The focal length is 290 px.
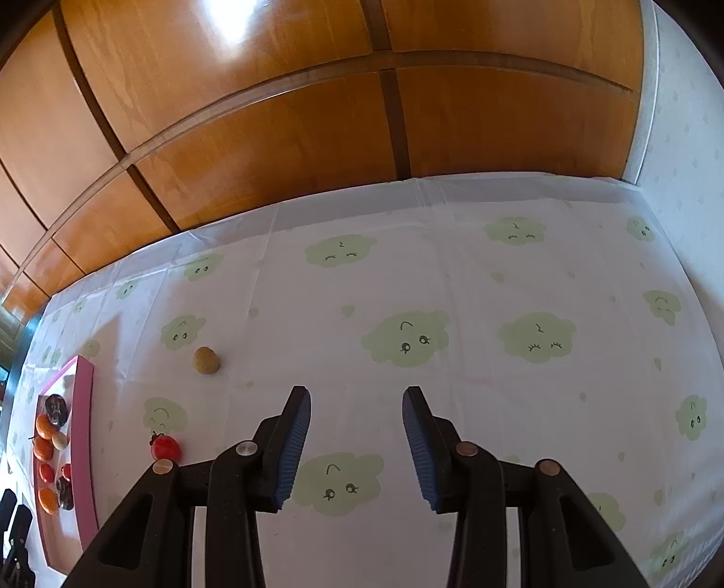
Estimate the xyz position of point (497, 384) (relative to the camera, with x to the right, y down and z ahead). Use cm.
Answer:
(9.7, 6.3, 18.1)

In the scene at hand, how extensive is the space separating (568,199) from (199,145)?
48.5cm

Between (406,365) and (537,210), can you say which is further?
(537,210)

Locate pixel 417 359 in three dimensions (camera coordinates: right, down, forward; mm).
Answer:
(41, 48, 205)

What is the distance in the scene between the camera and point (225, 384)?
0.221 meters

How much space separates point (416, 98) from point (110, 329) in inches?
20.07

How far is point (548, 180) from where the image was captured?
1.002 ft

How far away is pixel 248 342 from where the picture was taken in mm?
242

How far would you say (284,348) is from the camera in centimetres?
23.2

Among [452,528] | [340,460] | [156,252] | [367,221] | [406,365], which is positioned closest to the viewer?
[452,528]

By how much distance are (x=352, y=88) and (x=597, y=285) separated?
33.0 centimetres

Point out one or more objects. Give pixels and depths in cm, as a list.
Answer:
- white tablecloth [456,280]: 24.2 cm
- small tan fruit [206,360]: 22.1 cm
- loose red tomato [166,447]: 17.1 cm

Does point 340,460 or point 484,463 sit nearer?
point 484,463

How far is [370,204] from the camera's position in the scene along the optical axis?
32.5cm

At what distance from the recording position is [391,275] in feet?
0.846

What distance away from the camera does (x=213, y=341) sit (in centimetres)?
25.1

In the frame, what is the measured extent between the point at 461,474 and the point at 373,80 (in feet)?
1.150

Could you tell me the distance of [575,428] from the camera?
146 mm
